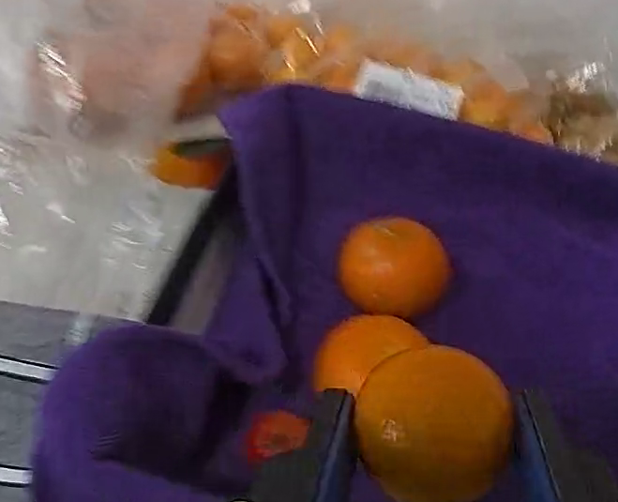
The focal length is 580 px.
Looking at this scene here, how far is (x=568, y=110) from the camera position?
31.1cm

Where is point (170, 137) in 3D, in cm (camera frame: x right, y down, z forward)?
(-7.6, -6.0, 30.1)

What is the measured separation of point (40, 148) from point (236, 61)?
0.130m

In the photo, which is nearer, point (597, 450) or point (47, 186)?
point (597, 450)

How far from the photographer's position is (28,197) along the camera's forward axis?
22.6cm

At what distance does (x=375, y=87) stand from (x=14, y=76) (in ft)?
0.604

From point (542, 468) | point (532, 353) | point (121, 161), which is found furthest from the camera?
point (121, 161)

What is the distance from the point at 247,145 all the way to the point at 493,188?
0.120m

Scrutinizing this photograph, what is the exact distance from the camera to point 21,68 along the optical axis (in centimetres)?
23.7

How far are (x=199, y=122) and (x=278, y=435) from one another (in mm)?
201

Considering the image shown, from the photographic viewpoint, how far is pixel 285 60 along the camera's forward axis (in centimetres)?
30.5

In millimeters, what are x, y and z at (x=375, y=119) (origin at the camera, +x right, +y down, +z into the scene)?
(31, -63, 270)

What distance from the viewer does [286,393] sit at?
193 millimetres

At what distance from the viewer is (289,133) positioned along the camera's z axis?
261mm

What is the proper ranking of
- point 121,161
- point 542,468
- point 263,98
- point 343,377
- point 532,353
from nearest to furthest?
point 542,468 → point 343,377 → point 532,353 → point 121,161 → point 263,98

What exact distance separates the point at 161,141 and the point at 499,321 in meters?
0.160

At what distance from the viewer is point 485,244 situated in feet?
0.836

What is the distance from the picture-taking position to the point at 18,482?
0.534 ft

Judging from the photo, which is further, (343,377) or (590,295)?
(590,295)

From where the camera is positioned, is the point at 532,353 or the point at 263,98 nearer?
the point at 532,353

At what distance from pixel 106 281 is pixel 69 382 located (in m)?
0.075

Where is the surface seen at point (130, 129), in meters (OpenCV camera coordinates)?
(-0.079, -0.052, 0.240)

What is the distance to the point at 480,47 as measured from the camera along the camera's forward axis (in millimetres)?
317
